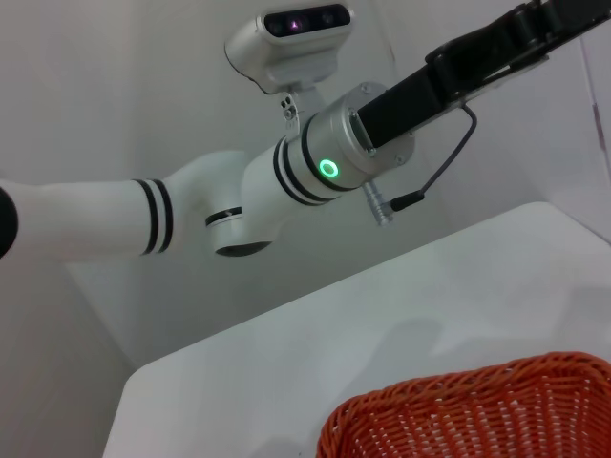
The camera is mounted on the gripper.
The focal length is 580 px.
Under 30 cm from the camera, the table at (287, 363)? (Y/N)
N
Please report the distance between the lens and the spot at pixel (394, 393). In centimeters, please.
40.2 cm
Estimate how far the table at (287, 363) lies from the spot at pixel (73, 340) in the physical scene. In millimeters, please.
554 mm
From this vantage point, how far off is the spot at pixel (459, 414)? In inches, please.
15.4 in
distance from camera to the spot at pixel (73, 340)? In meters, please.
1.039 m
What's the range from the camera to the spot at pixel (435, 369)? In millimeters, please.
551 mm
